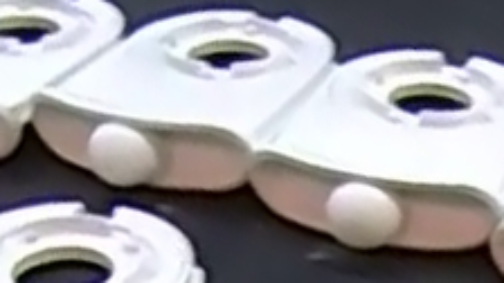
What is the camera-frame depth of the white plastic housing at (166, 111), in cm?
37.2
